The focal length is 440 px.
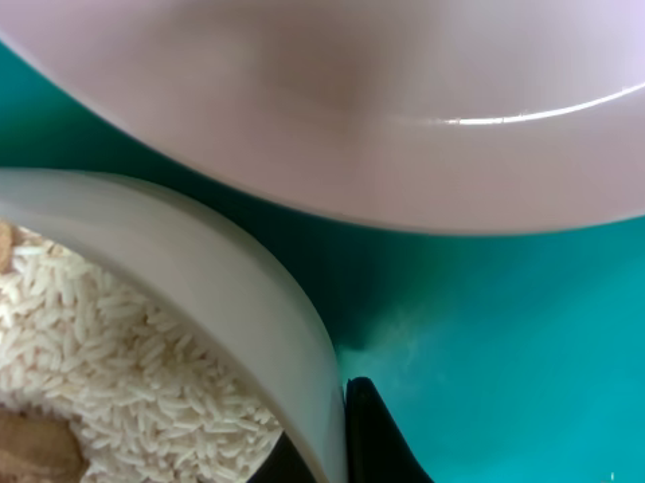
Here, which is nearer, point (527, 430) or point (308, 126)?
point (308, 126)

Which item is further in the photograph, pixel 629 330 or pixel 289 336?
pixel 629 330

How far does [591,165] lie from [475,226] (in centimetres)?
2.4

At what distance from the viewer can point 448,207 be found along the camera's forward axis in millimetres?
82

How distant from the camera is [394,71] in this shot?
8.0 cm

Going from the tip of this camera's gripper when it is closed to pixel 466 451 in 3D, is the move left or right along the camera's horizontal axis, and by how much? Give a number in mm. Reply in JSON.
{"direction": "right", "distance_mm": 38}

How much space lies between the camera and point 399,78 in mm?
81

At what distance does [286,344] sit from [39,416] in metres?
0.064

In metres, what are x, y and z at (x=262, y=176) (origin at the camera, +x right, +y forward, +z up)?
(-0.011, 0.083, 0.012)

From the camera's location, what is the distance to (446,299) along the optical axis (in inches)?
4.05

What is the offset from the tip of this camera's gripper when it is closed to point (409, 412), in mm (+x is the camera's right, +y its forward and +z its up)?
(20, 23, -13)

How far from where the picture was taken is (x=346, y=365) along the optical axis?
0.368 ft

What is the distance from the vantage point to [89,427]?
0.098m

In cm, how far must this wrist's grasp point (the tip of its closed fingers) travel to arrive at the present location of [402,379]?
2.5

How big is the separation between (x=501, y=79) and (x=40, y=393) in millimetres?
114

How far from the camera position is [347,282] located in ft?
0.337

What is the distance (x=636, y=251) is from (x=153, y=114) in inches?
4.20

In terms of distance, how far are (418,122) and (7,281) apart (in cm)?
8.9

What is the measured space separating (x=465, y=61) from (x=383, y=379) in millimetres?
78

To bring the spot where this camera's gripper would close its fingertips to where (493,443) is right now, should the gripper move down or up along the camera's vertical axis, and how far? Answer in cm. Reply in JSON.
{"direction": "down", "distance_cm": 2.3}

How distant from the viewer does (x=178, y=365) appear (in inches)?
3.70

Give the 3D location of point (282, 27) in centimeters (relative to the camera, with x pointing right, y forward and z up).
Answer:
(-0.7, 7.9, 3.8)

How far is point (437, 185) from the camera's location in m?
0.083

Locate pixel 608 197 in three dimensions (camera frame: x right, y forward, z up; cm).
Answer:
(5.2, 7.7, 0.8)

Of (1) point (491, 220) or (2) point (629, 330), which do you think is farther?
(2) point (629, 330)
